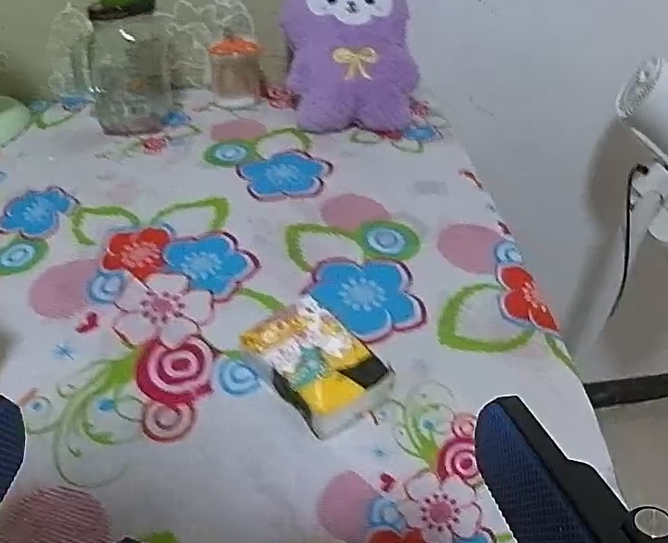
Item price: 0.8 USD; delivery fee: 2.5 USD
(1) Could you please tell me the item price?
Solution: 0.8 USD
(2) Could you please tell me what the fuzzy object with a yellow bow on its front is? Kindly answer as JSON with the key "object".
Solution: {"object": "plush toy"}
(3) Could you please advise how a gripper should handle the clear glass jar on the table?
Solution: Grip it gently but securely around its body and set it down softly, since glass can break.
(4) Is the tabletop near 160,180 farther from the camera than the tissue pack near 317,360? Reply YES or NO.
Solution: YES
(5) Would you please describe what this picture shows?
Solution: A gripper reaches over a table with a colorful floral cloth, which holds a small printed packet, a plush toy and some jars, with a white object standing to the right.
